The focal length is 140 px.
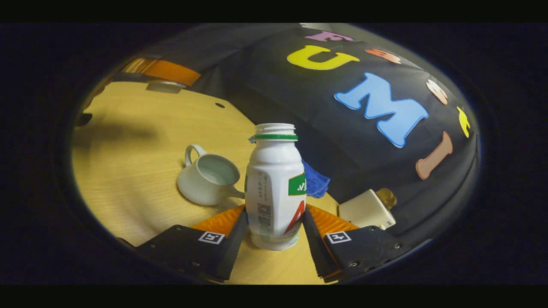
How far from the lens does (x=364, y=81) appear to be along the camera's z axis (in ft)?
1.206

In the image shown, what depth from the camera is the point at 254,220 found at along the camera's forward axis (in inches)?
4.86

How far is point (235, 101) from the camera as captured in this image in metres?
0.690

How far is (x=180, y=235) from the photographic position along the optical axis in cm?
6.6

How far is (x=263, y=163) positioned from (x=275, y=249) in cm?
10.4

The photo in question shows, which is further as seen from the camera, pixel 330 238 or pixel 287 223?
pixel 287 223

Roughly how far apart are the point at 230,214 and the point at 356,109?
0.562 metres

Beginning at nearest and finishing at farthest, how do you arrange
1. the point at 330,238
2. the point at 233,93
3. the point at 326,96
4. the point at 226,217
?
the point at 330,238 < the point at 226,217 < the point at 326,96 < the point at 233,93

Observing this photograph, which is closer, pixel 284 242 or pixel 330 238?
pixel 330 238

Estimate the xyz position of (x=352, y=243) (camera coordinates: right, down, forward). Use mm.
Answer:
(48, 52, 62)

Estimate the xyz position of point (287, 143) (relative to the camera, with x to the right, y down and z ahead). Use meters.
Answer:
(0.013, -0.022, 0.112)

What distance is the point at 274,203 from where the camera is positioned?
109 mm

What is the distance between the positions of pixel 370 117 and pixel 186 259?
609 mm

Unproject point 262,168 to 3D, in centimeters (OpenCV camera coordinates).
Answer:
(-0.7, 0.1, 10.7)

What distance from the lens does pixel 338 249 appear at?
6.0 cm

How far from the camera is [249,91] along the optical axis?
0.649 metres

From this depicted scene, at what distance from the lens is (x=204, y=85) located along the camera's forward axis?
0.653 m

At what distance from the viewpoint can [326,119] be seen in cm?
50.4

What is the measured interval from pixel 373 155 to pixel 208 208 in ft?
1.792

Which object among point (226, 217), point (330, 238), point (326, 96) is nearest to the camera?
point (330, 238)

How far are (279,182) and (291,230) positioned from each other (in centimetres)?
5.9

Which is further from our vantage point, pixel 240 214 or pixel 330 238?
pixel 240 214

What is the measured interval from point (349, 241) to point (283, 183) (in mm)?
68
